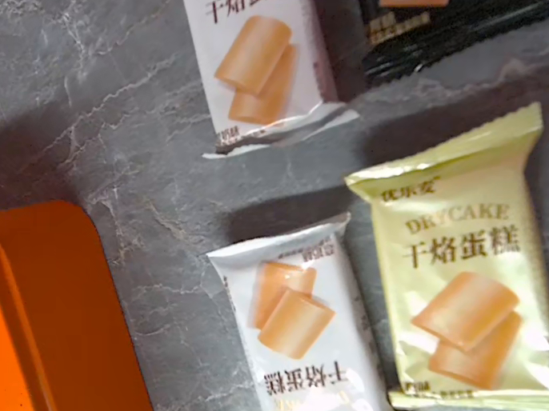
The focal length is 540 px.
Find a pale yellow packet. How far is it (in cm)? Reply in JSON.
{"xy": [458, 233], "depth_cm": 15.9}
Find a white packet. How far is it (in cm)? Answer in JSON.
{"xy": [308, 343], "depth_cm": 18.8}
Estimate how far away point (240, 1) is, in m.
0.178
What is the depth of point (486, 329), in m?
0.160
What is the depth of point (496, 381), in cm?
16.1
